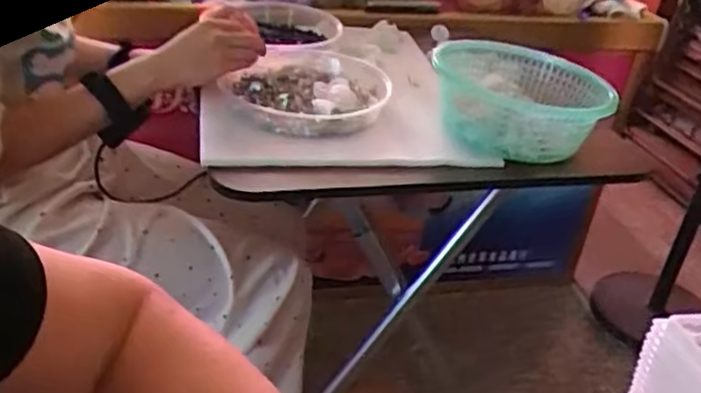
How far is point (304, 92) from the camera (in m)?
0.92
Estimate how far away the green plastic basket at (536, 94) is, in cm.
92.3
